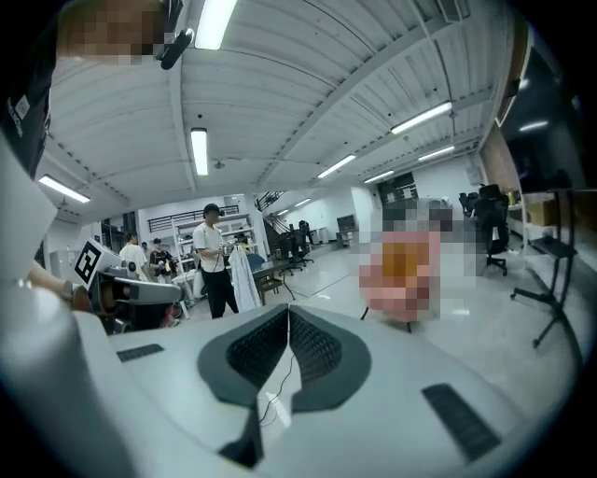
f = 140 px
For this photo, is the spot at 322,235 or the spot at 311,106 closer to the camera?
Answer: spot at 311,106
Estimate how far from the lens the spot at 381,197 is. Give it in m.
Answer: 5.34
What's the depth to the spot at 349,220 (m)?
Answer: 5.39
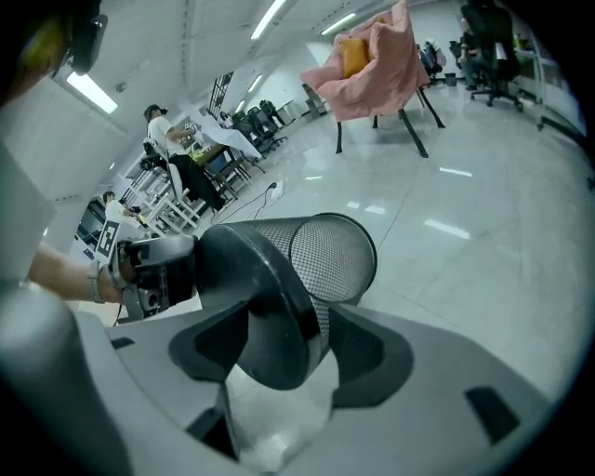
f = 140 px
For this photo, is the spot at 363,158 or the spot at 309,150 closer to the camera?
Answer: spot at 363,158
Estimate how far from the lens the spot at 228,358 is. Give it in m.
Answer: 0.06
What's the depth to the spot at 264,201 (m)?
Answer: 1.08
